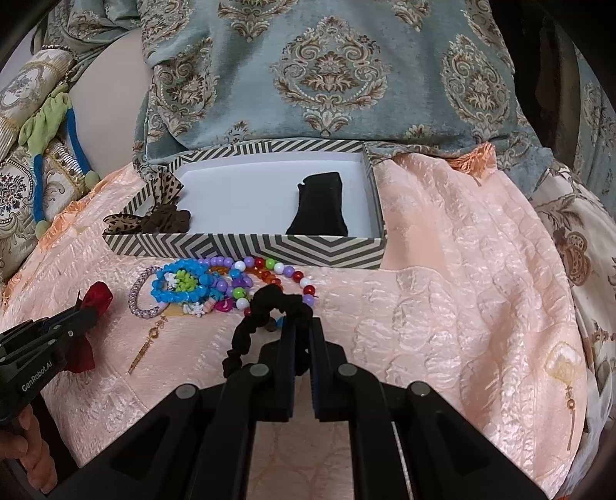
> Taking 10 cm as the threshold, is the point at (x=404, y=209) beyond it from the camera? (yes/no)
yes
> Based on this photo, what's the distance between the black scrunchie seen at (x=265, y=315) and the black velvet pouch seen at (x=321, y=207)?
13 cm
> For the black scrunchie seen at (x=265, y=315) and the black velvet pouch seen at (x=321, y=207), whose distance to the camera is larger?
the black velvet pouch
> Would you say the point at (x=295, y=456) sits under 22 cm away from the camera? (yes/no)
yes
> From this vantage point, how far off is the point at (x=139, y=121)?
40 cm
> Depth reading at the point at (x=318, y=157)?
35 cm
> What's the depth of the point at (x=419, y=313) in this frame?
16 cm
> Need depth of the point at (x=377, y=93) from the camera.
32 cm
